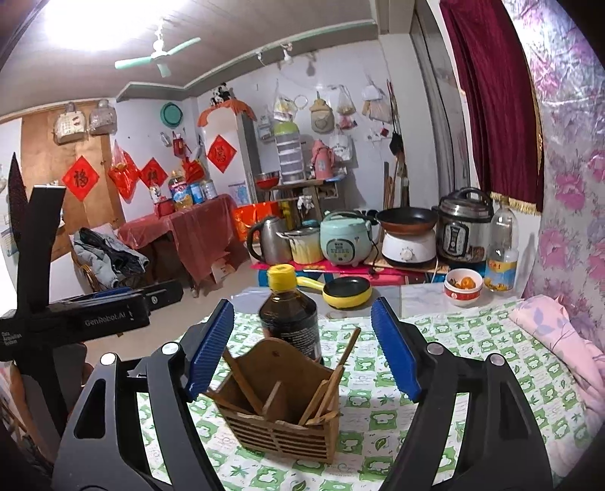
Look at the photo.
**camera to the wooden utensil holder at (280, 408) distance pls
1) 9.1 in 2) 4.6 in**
1

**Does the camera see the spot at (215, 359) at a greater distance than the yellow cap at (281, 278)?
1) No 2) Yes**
1

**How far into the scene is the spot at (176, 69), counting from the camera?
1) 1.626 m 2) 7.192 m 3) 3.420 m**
1

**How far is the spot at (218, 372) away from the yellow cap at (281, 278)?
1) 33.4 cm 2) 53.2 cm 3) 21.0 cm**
1

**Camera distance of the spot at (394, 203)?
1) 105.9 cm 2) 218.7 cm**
2

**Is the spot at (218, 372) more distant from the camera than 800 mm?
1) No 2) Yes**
1

